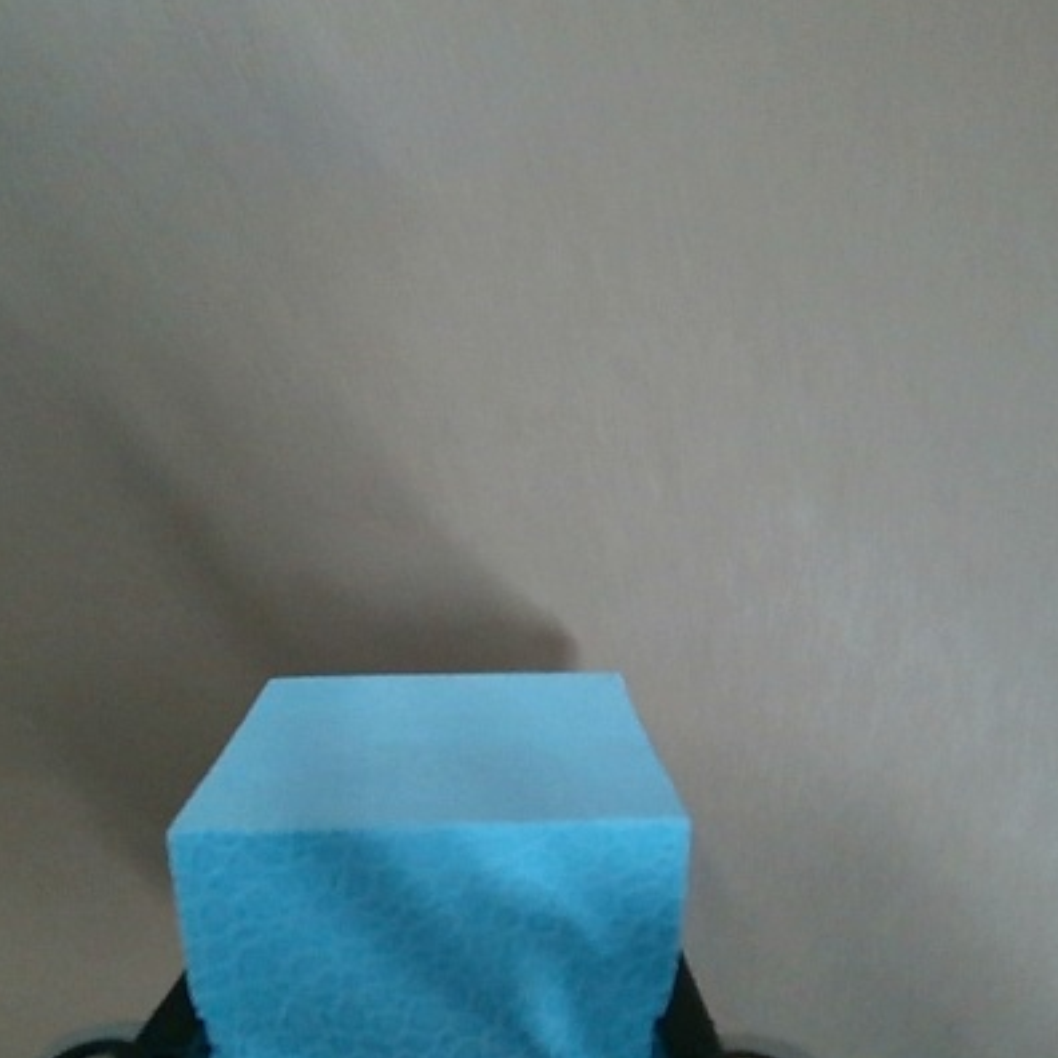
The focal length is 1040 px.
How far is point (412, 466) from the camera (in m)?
0.18
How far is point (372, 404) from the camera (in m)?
0.17
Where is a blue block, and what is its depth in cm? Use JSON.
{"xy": [428, 869], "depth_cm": 11.5}
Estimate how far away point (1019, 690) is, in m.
0.19
